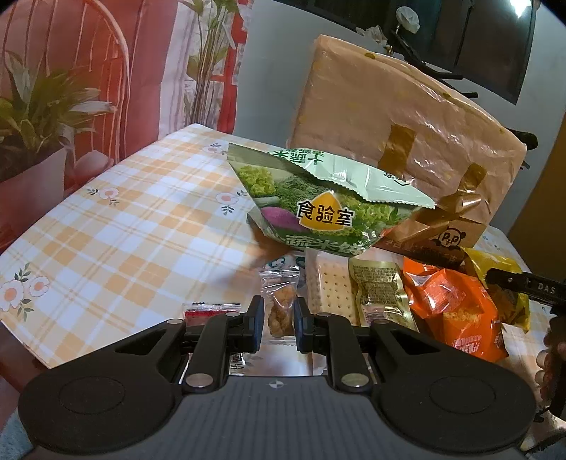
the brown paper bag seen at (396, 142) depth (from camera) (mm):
244
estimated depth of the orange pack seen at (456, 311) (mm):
192
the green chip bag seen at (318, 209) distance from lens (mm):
187
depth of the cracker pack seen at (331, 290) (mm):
205
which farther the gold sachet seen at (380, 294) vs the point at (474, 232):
point at (474, 232)
